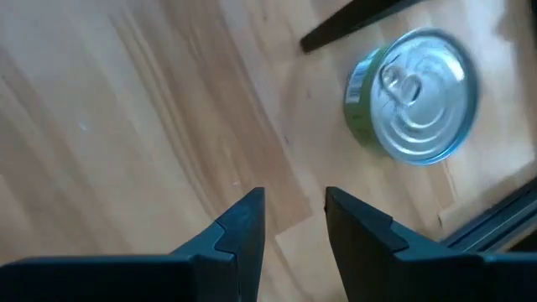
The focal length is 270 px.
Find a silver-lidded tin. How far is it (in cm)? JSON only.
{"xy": [413, 93], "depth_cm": 16.9}
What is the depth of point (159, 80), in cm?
16.0
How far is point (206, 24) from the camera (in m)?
0.162
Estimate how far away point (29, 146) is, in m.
0.147
